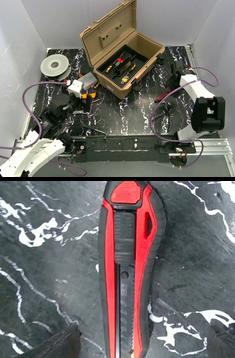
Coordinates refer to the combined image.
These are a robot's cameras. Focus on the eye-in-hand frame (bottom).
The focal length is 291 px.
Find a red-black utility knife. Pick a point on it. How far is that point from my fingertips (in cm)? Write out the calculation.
Where the fingertips would meet: at (142, 332), depth ~ 14.9 cm
Red-black utility knife: at (130, 272), depth ~ 18.7 cm
Ahead = object depth - fingertip depth = 18.7 - 14.9 = 3.8 cm
Right of the fingertips ~ -0.9 cm
Down from the fingertips ~ -3.4 cm
Total distance = sqrt(ahead**2 + right**2 + down**2) = sqrt(3.8**2 + (-0.9)**2 + (-3.4)**2) = 5.2 cm
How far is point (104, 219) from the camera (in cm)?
17.3
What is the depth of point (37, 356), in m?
0.101
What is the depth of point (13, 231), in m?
0.201
